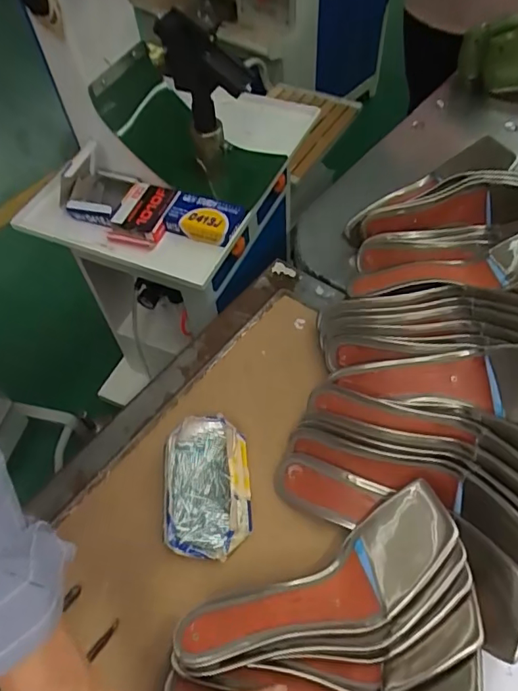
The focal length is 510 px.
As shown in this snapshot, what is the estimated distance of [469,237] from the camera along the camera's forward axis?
1.877ft

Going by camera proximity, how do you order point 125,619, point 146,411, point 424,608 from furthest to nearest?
point 146,411 → point 125,619 → point 424,608

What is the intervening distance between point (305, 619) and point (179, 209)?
2.039 feet

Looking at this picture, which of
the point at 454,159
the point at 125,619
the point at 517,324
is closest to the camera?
the point at 125,619

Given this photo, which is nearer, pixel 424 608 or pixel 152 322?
pixel 424 608

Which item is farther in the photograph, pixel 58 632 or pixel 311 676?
pixel 311 676

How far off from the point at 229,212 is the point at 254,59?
73.8cm

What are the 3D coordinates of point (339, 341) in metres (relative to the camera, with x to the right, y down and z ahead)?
(0.084, -0.004, 0.531)

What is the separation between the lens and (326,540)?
45.4 centimetres

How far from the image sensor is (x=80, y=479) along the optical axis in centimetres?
50.7

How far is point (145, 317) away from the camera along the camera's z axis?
1.101 m

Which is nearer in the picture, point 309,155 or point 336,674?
point 336,674

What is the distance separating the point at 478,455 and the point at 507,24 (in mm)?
595

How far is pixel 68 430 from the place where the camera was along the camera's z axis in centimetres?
125.2

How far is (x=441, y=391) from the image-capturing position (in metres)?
0.490

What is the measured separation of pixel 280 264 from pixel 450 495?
13.34 inches

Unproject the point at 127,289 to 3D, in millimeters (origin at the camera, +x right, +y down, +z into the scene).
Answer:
(-283, -120, 1092)

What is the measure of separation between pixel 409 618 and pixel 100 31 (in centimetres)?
79.2

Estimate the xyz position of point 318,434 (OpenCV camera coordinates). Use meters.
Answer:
(0.056, 0.084, 0.480)

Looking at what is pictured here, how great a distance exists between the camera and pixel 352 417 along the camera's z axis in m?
0.486

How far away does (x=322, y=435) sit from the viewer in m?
0.477

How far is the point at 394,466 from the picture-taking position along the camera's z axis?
44.9 cm

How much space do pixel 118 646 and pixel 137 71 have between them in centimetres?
81.3
